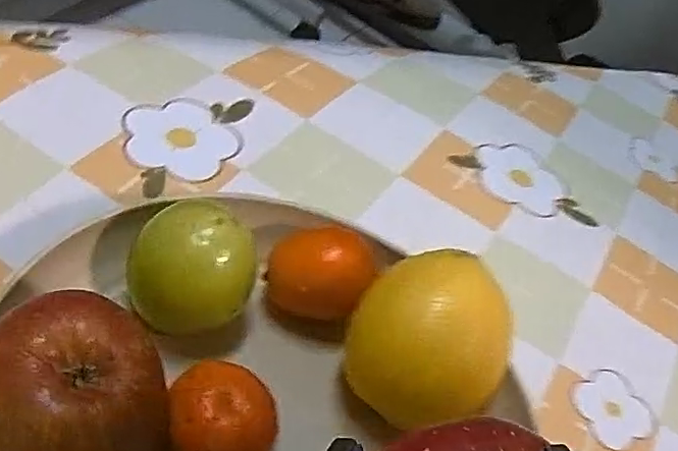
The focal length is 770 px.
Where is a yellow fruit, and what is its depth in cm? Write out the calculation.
Pixel: (430, 334)
Endpoints: (344, 357), (511, 320)
Apparent size = sqrt((511 - 344)^2 + (357 - 320)^2) = 171 px
Actual size ≈ 5.9 cm
Distance from the camera = focal length * actual size / apparent size = 770 * 5.9 / 171 = 26.6 cm
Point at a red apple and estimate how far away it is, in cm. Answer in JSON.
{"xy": [67, 390], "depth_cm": 17.7}
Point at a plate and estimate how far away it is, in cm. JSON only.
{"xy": [295, 357], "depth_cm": 27.6}
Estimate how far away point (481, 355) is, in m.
0.255
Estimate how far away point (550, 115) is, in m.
0.470
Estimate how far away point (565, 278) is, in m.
0.373
